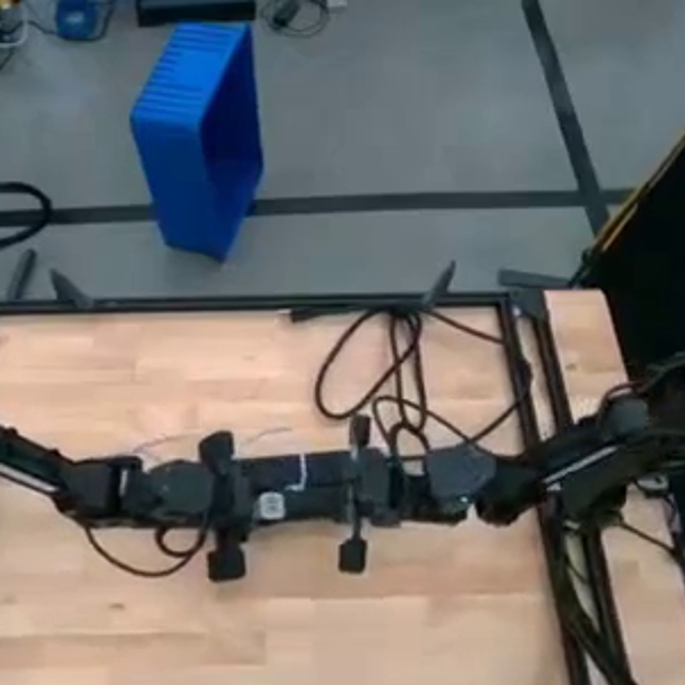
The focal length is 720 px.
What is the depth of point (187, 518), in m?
0.880
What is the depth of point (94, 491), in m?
0.819
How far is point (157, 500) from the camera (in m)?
0.805
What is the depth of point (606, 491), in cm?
88.0
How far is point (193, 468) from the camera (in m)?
0.814
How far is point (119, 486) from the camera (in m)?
0.849
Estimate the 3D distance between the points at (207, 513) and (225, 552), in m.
0.056
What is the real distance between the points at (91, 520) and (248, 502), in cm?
18.3
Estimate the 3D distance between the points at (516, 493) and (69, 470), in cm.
49.8
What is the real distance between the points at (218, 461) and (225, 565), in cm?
13.0
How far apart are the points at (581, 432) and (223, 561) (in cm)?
43.2
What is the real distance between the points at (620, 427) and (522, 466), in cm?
12.1
